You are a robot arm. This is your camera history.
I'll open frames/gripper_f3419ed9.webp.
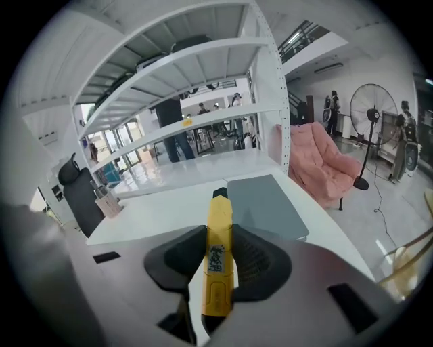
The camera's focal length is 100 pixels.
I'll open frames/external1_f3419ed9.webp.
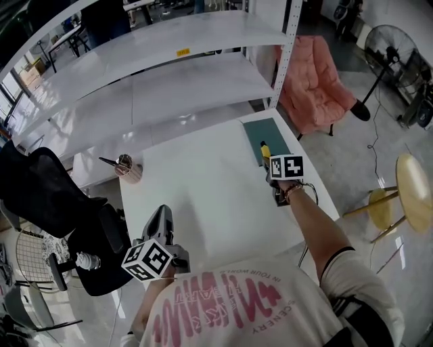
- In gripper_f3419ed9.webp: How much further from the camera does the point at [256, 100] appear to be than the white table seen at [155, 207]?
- 600 mm
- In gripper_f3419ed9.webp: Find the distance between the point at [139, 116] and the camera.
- 5176 mm
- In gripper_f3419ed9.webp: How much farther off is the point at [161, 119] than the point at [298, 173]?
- 489 mm
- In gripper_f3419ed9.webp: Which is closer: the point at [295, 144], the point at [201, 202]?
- the point at [201, 202]
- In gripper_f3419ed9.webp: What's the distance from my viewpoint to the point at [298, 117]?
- 3453 mm
